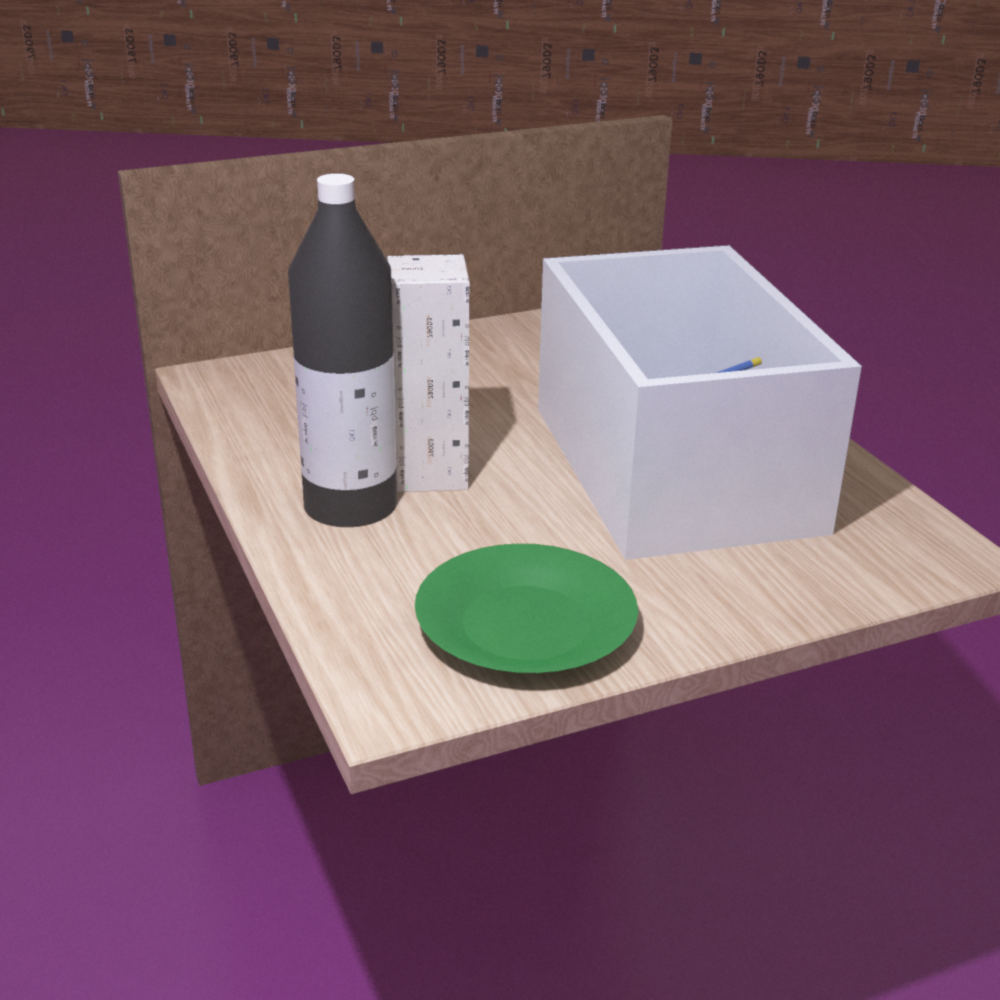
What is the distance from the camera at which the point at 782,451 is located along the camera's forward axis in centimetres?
117.7

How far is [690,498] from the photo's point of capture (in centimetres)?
117.9

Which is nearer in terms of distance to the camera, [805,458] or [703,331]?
[805,458]

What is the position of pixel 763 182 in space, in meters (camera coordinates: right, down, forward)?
(0.816, -0.983, 4.181)

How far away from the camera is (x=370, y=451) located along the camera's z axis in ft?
3.946

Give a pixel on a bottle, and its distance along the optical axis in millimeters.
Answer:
(343, 364), 1152 millimeters

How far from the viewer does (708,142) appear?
4.400 m

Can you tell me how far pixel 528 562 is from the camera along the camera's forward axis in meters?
1.165

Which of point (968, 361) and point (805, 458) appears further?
point (968, 361)

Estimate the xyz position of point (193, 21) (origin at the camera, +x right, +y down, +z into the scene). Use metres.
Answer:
(-0.984, -1.536, 4.334)

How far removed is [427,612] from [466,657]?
2.78 inches

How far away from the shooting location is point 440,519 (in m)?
1.250

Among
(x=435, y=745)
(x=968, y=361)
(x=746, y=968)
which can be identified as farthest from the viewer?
(x=968, y=361)

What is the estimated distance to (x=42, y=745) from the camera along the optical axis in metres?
1.898

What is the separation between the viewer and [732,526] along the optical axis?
1.206 m

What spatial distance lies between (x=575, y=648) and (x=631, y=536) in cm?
15.0

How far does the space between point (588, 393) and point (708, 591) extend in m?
0.224

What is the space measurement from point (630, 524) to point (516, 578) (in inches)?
4.41
